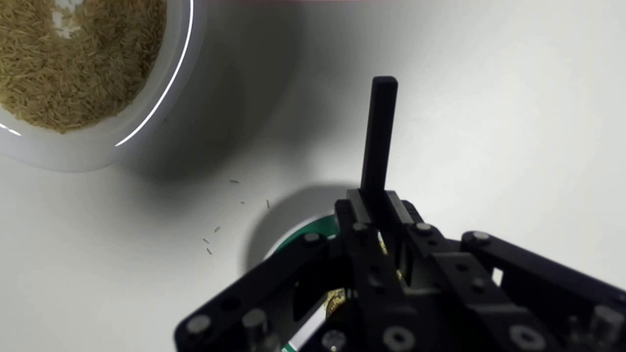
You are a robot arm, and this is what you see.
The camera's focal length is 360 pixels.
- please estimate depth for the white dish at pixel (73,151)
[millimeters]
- Looks like 264 mm.
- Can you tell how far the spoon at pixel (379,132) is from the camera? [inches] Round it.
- 6 in.
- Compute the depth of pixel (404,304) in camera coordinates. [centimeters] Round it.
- Close to 9 cm.
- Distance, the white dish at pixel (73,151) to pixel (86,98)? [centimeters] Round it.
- 4 cm or so.
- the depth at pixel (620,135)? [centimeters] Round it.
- Maybe 30 cm.
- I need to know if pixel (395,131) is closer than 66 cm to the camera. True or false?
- True.
